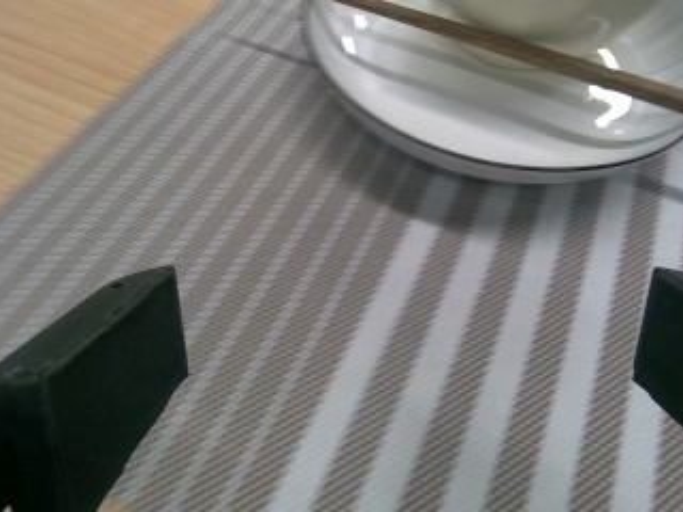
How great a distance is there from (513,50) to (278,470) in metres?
0.178

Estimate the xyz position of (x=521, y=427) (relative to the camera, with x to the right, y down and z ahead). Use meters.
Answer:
(0.057, 0.054, 0.143)

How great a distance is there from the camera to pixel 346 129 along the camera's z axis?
0.686ft

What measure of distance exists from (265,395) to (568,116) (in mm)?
173

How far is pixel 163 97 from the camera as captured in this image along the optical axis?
0.222 meters

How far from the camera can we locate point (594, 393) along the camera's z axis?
148mm

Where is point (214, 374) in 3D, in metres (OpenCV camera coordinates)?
(-0.041, 0.039, 0.155)

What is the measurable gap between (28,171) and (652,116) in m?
0.268

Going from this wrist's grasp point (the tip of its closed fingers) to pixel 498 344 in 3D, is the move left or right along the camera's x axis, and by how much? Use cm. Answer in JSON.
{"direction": "right", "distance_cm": 3.9}

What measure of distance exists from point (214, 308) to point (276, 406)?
0.138 feet

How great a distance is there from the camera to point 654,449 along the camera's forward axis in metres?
0.138

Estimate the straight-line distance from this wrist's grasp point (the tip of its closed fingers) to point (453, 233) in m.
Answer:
0.076

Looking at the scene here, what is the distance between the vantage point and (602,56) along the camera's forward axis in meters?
0.221

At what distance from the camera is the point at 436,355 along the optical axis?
15.6 centimetres

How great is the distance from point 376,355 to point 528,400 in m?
0.051

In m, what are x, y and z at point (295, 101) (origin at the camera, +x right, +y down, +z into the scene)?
(-0.021, -0.073, 0.219)

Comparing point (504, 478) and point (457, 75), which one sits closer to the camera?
point (504, 478)

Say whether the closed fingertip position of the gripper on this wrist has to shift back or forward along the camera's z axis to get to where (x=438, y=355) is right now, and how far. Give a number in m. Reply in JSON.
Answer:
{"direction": "forward", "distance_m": 0.044}

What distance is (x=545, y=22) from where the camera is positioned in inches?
6.84

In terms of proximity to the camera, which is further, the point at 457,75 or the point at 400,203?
the point at 457,75

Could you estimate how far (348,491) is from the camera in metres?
0.136

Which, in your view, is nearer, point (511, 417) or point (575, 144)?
point (511, 417)

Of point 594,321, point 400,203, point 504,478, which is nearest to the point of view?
point 504,478

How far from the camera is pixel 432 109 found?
0.671ft

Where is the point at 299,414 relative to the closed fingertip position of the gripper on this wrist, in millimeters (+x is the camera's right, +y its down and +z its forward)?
(-28, 44, 36)

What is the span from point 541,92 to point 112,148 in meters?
0.194

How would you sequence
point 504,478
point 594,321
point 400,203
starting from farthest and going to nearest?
1. point 400,203
2. point 594,321
3. point 504,478
